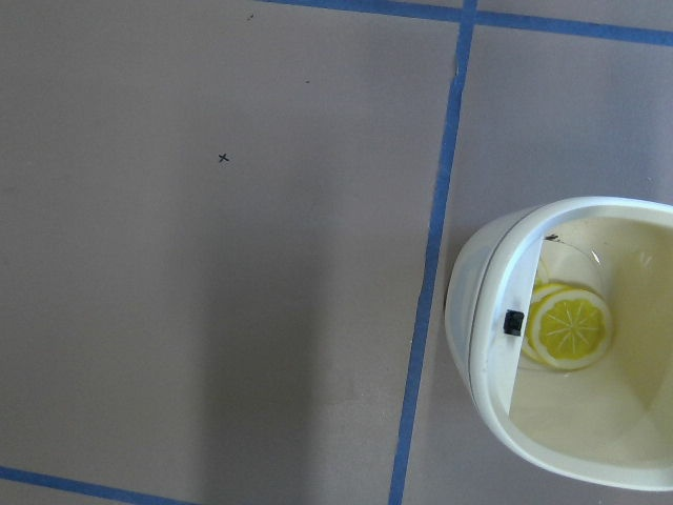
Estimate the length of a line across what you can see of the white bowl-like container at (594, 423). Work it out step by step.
Physical size ~ 12.6 cm
Edge pixels: (558, 201), (558, 472)
Apparent size = 472 - 201 = 271 px
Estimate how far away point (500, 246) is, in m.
0.228
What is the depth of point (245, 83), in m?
0.365
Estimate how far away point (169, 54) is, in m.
0.368
